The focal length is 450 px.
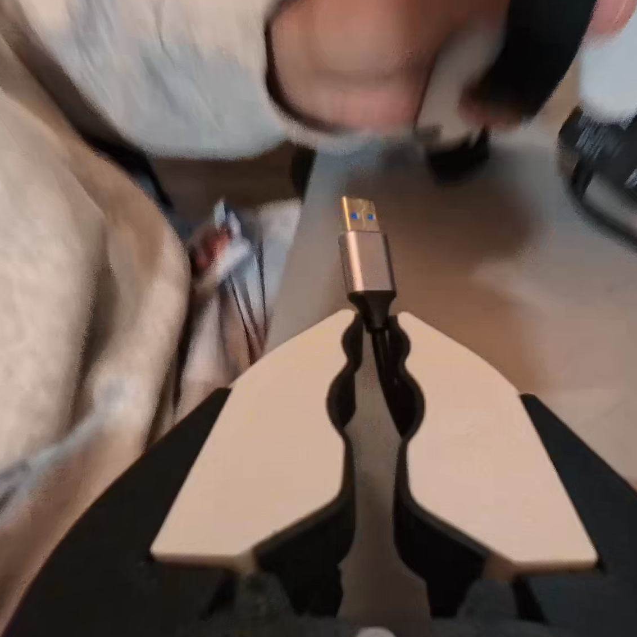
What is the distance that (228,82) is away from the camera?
0.226m

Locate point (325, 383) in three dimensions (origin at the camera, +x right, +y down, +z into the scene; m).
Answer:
(0.002, 0.014, 0.098)

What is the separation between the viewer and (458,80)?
0.175 m

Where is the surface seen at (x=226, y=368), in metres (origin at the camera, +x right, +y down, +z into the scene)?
(-0.059, 0.035, 0.316)

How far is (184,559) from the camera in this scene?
0.065 meters

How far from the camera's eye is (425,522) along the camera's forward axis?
67mm

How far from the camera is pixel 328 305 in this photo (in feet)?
0.734

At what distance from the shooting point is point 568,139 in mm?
164

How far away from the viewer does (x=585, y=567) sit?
5.8 centimetres

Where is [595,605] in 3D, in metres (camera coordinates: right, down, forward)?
(0.036, 0.038, 0.053)

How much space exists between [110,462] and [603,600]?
0.258 metres

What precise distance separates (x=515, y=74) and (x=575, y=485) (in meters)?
0.123

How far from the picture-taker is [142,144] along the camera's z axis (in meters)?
0.300

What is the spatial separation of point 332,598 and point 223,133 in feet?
0.765

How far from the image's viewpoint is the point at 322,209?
9.83 inches
